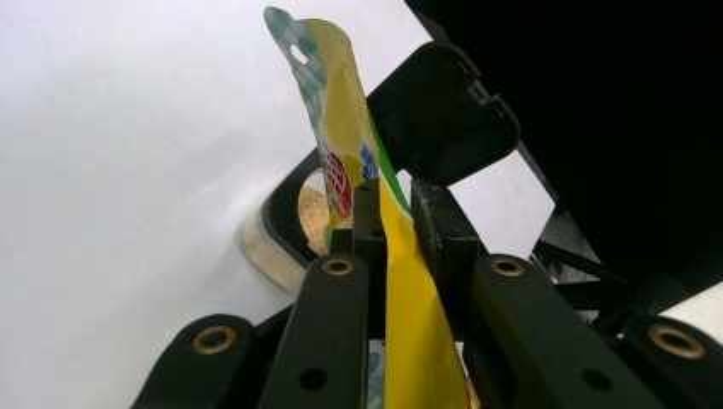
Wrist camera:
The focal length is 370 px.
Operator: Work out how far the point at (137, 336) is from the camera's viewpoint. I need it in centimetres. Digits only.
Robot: 21.6
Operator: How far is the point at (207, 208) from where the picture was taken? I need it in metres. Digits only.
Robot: 0.254
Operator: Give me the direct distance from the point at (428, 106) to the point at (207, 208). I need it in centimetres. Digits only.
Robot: 16.2
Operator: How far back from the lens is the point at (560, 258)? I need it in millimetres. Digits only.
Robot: 1348
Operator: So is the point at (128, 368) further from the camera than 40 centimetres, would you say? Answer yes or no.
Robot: No.
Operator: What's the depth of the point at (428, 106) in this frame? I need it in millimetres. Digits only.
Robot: 202
